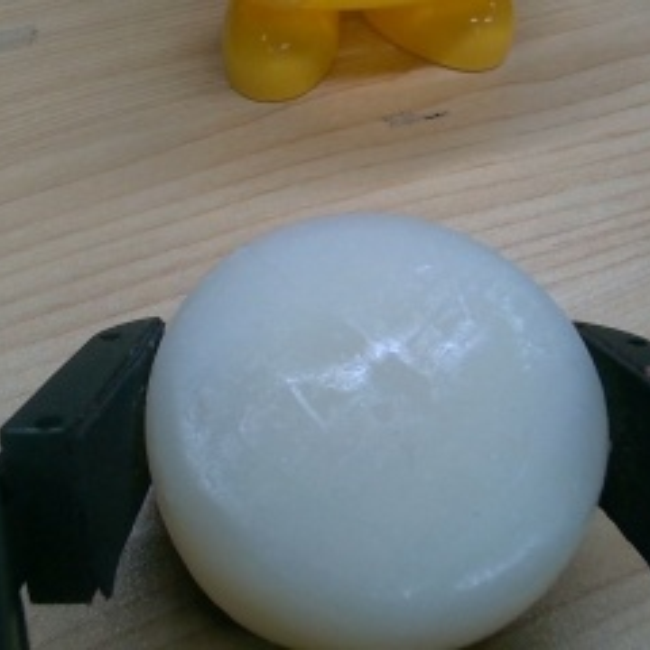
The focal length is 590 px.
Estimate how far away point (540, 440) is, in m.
0.075
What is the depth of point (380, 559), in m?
0.068
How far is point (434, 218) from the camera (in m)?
0.145
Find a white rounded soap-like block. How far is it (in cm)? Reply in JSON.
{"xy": [380, 440], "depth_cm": 7.3}
